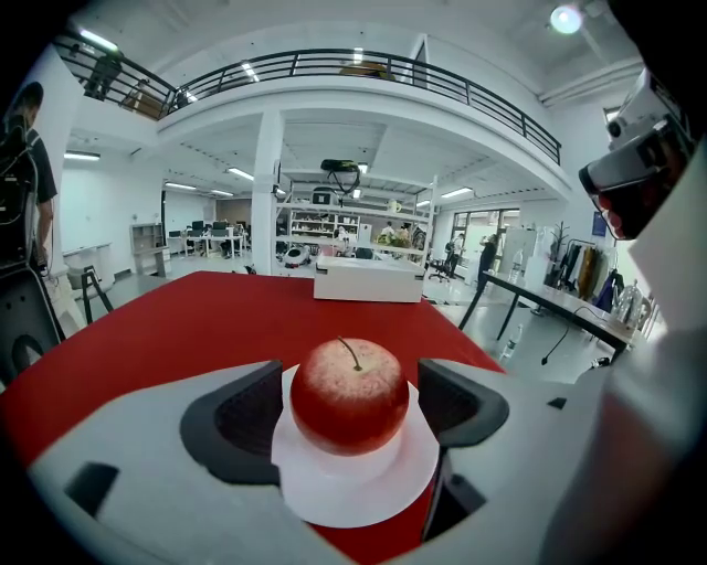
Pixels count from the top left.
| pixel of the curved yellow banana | Not in this picture |
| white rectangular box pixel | (367,279) |
